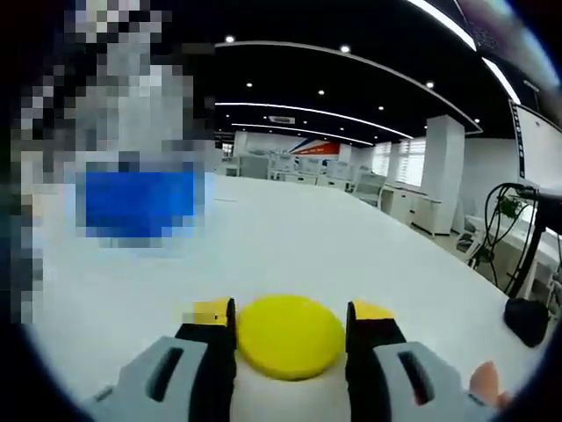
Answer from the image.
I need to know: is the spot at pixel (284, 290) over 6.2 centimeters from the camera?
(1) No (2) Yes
2
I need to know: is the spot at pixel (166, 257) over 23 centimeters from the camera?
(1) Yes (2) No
2
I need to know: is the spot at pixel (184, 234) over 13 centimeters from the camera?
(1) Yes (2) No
1
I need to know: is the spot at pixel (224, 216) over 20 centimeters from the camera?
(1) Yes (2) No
1
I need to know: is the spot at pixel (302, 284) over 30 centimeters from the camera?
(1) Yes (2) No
2
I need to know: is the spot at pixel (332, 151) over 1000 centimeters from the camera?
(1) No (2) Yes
1
